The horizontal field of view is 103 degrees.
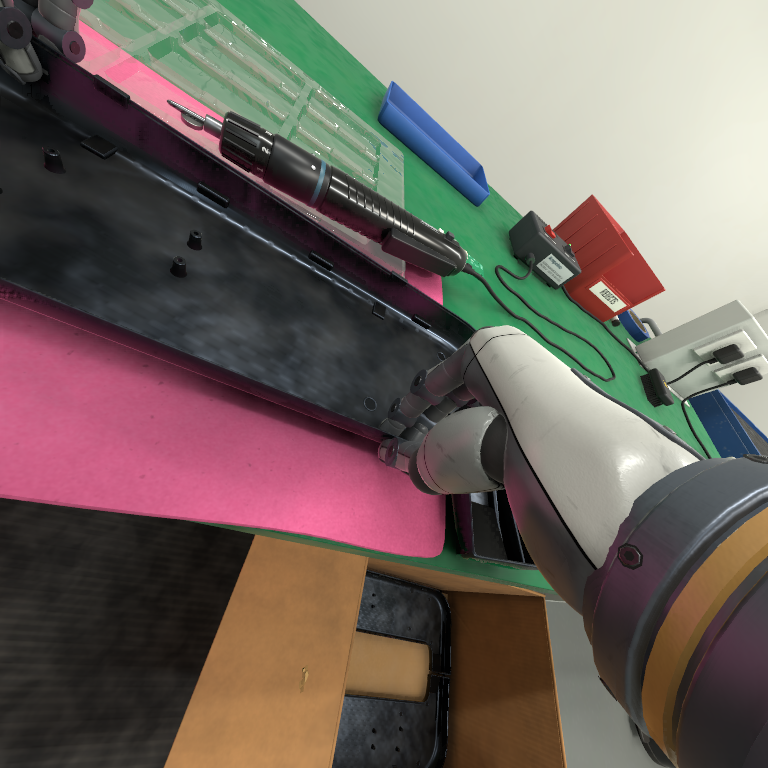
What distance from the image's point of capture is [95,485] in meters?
0.118

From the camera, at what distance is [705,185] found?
1242 mm

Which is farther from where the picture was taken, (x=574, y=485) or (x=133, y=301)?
(x=133, y=301)

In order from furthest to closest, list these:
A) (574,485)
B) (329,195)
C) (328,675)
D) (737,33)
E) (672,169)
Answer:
1. (672,169)
2. (737,33)
3. (328,675)
4. (329,195)
5. (574,485)

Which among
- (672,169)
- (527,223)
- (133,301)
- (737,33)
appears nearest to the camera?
(133,301)

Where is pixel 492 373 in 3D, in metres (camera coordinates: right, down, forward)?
(0.039, -0.004, 0.109)

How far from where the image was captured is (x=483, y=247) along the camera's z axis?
0.497 meters

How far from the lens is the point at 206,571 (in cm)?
70.7

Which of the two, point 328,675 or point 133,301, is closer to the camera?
point 133,301

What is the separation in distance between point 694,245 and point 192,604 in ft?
7.675

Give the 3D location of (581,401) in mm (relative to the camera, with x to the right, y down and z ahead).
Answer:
(52, 5, 81)

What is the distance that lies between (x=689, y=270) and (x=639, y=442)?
2.170m

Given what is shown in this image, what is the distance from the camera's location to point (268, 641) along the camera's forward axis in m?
0.429

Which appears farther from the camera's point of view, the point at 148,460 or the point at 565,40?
the point at 565,40

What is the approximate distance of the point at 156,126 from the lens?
0.180 metres

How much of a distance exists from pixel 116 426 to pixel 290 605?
1.512 ft

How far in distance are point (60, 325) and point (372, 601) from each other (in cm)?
94.9

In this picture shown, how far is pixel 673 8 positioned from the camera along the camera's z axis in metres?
0.903

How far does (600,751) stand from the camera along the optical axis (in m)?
1.085

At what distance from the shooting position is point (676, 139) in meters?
1.138

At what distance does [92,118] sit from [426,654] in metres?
1.181

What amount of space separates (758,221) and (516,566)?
2.091 metres

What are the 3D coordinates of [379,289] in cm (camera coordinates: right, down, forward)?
(-0.4, -8.0, 25.5)
